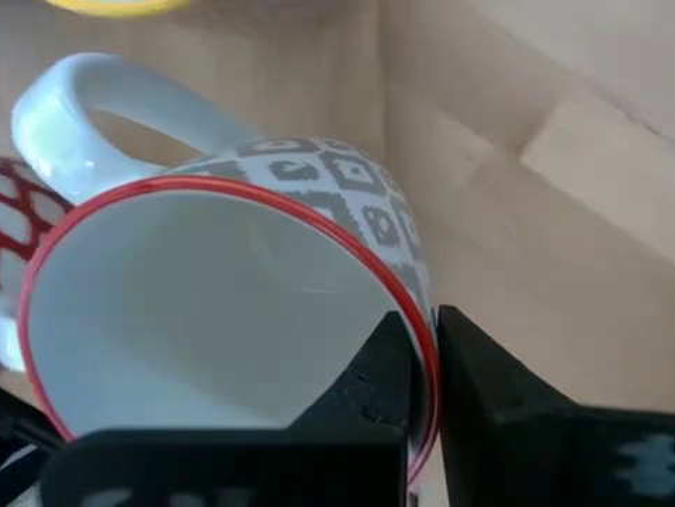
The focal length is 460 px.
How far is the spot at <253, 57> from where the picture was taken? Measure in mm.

220

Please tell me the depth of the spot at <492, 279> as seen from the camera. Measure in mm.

253

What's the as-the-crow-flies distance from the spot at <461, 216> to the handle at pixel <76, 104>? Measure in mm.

188

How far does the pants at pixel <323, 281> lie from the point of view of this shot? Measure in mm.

pants not visible

